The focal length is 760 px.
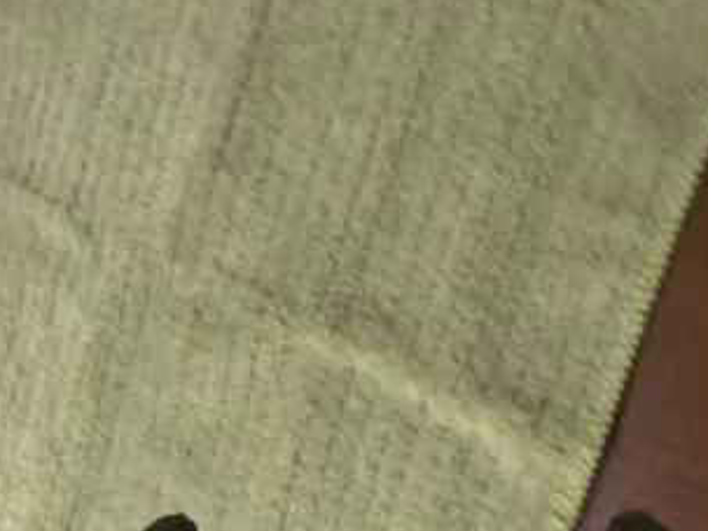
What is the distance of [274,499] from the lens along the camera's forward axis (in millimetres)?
217

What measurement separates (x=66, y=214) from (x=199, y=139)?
5.7 centimetres

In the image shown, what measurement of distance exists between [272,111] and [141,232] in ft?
0.19

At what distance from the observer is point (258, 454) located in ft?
0.72

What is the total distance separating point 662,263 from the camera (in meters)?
0.17

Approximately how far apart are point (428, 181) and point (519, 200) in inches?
0.98

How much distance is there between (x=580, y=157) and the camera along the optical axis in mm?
183

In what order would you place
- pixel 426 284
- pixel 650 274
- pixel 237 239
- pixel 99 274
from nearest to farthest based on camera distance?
pixel 650 274 → pixel 426 284 → pixel 237 239 → pixel 99 274

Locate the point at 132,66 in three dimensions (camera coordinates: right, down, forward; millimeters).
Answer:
(-69, -62, 245)

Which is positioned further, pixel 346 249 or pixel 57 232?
pixel 57 232

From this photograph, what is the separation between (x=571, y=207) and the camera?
0.603 ft

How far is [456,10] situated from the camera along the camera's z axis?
0.20m

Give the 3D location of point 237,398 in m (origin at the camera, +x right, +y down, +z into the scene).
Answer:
(-0.034, 0.039, 0.223)

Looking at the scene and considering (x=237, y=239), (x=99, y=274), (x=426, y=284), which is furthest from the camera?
(x=99, y=274)

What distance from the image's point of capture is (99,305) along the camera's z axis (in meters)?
0.25

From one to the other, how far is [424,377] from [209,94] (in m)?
0.11

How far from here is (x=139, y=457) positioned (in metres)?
0.24

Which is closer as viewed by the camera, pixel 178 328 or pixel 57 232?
pixel 178 328

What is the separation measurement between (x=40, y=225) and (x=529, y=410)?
172mm

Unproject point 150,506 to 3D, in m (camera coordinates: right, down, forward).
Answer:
(-0.063, 0.075, 0.236)

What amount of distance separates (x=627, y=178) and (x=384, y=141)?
64 mm

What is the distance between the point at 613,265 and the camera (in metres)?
0.18
